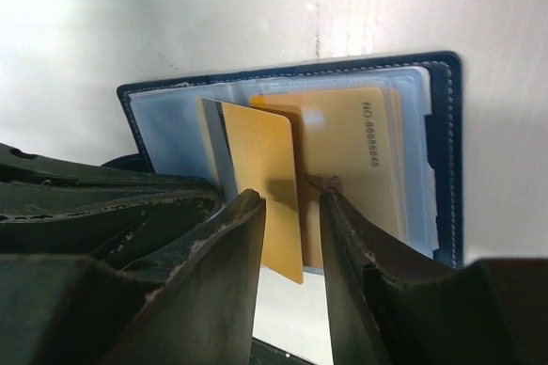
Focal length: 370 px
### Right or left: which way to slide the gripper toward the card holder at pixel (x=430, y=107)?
right

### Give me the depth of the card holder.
about 12.4 cm

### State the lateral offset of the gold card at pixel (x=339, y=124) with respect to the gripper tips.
1.8 cm right

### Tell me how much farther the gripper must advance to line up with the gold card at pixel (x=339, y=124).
about 1.3 cm

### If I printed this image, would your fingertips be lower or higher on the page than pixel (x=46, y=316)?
higher

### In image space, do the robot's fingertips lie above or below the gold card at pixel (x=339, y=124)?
below

